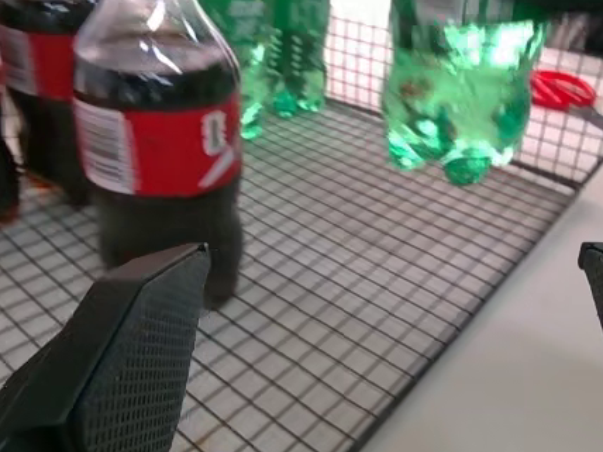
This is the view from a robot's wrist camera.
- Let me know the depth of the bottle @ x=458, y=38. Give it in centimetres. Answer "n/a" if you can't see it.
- 18.3 centimetres
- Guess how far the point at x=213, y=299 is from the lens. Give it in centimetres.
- 24.8 centimetres
